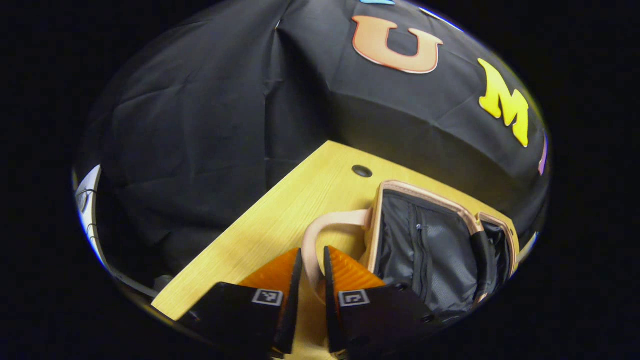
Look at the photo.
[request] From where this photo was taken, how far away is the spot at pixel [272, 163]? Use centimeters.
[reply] 52cm
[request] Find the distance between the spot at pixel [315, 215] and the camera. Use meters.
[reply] 0.21m
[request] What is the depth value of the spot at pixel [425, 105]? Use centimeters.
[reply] 30cm
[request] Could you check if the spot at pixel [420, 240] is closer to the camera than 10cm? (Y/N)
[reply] N
